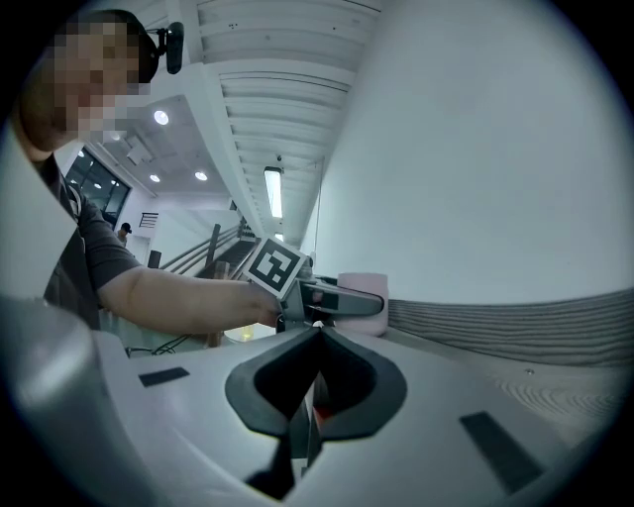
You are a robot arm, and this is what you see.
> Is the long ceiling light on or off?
switched on
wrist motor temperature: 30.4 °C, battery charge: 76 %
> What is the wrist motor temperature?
The wrist motor temperature is 30.4 °C.
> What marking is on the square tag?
It has a blocky black-and-white pattern, like a fiducial marker.
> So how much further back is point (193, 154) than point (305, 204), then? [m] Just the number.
0.905
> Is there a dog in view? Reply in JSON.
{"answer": "no"}
